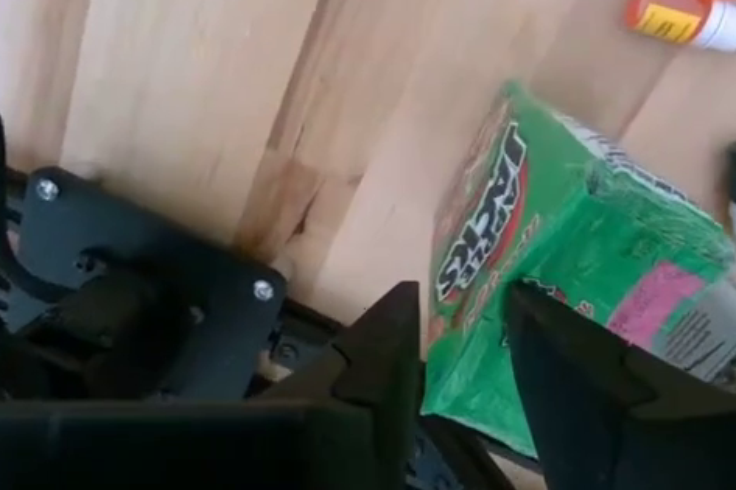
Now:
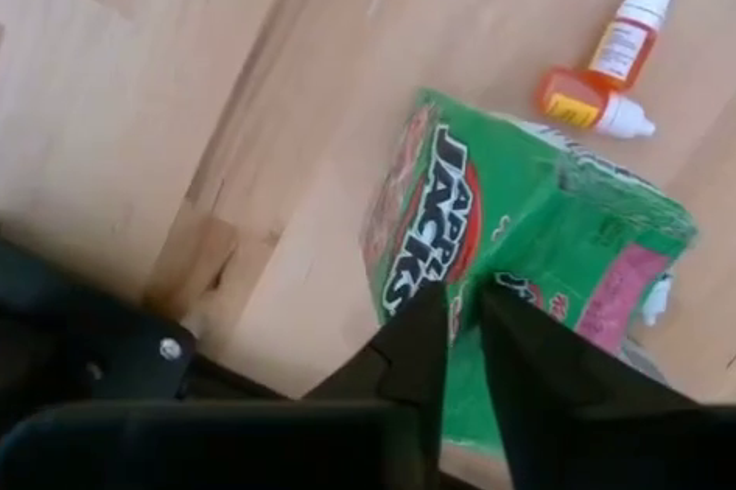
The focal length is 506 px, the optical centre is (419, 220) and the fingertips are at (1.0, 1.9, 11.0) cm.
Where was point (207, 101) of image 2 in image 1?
[283, 45]
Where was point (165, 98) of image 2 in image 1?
[243, 41]
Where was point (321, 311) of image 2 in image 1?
[403, 252]
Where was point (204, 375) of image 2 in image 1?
[295, 317]
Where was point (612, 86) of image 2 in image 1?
out of view
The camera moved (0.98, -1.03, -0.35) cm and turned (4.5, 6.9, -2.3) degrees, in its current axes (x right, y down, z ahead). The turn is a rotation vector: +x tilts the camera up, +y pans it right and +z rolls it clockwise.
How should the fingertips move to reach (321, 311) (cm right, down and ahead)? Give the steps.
In image 1: (403, 252)
Lens distortion: small
Corrected for the turn = (403, 252) rotated by (-4.5, -6.9, 2.3) degrees = (339, 291)
Shift in y = 291 - 311 = -20 px
Pixels from centre = 291 - 220 = 71 px
Depth = (focal length * move down - pixels from centre * move ahead) / shift = (506 * (-1.03) - 71 * (-0.35)) / (-20) = (-521.18 - (-24.85)) / (-20) = -496.33 / (-20) = 24.8 cm
Right of the camera = (x - centre x) * depth / focal length = (321 - 419) * 24.8 / 506 = -4.8 cm
Down from the camera = (y - centre y) * depth / focal length = (311 - 220) * 24.8 / 506 = 4.5 cm
Offset = (right, down, depth) - fingertips = (-4.8, 4.5, 24.8) - (1.0, 1.9, 11.0) = (-5.8, 2.6, 13.8) cm
Would the fingertips close on that exact spot? no
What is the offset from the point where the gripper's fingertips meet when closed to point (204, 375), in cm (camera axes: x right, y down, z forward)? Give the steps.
In image 1: (295, 317)
Lens distortion: small, but the shift is too small to rely on once the turn is undone
Depth by eye: about 24.0 cm
Right of the camera = (x - centre x) * depth / focal length = (204 - 419) * 24.0 / 506 = -10.2 cm
Down from the camera = (y - centre y) * depth / focal length = (375 - 220) * 24.0 / 506 = 7.4 cm
Offset = (right, down, depth) - fingertips = (-10.2, 7.4, 24.0) - (1.0, 1.9, 11.0) = (-11.2, 5.5, 13.0) cm
Would the fingertips close on that exact spot? no
